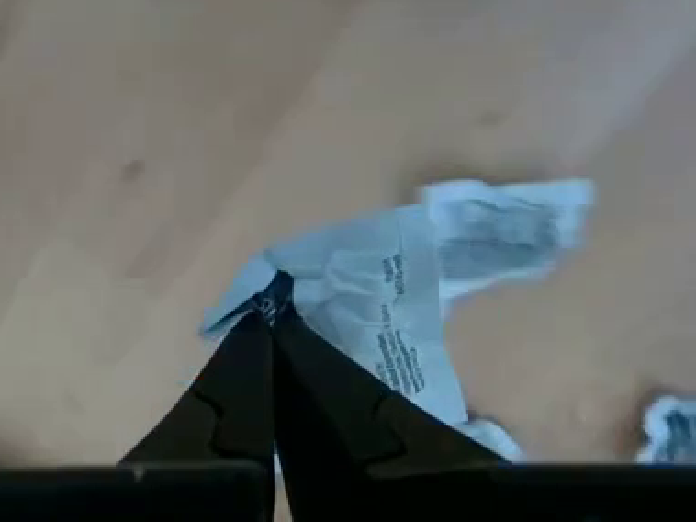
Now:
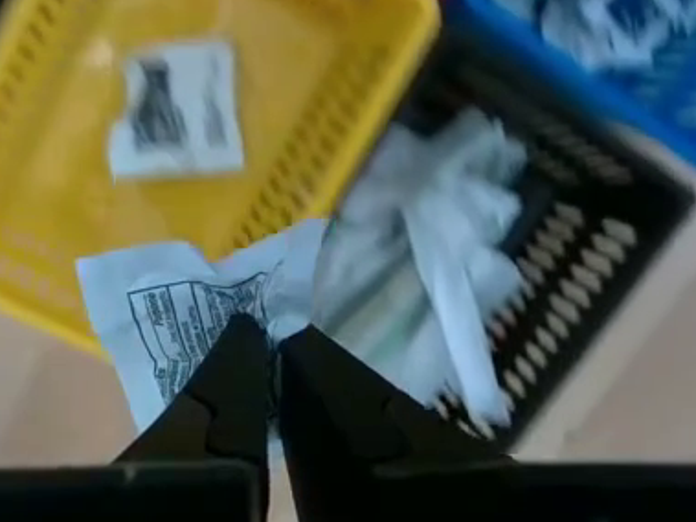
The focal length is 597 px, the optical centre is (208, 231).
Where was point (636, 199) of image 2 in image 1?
out of view
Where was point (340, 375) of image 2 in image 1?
on the gripper
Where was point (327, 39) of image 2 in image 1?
out of view
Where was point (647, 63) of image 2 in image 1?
out of view
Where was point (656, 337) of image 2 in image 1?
out of view
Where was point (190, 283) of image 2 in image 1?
moved
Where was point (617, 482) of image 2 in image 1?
on the gripper
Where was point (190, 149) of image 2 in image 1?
out of view
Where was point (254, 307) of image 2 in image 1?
moved
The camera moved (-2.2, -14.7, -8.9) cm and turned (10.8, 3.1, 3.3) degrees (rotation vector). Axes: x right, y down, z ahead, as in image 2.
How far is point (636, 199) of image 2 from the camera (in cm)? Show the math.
Match in image 1: out of view, so can't triangulate
Estimated depth ≈ 21.3 cm
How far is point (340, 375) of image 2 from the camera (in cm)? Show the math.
Match in image 1: it moves with the camera, so can't triangulate
Estimated depth ≈ 7.9 cm
